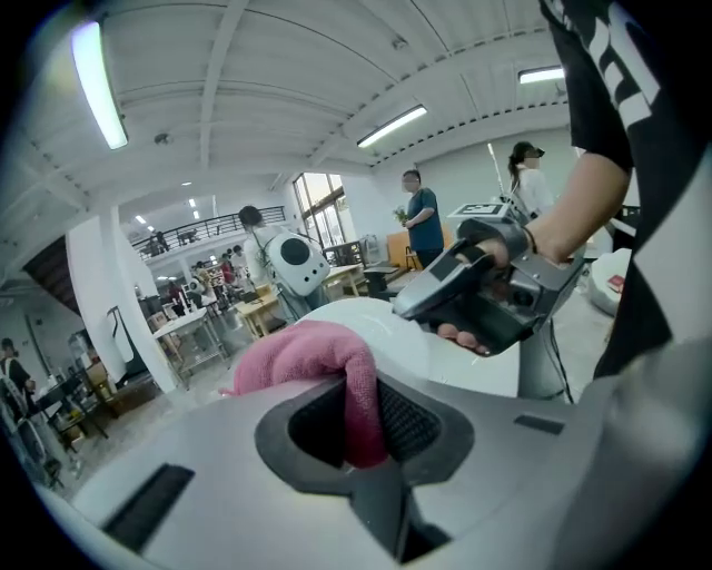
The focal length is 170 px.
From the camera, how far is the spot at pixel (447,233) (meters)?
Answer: About 3.364 meters.
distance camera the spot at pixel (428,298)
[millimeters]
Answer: It's about 138 millimeters away.
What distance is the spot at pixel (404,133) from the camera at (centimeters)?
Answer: Close to 250.2 centimeters.
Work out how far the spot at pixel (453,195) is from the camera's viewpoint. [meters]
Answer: The depth is 3.146 meters.
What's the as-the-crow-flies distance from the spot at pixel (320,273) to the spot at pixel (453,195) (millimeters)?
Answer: 3666 millimeters
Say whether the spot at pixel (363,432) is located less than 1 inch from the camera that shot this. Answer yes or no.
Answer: No
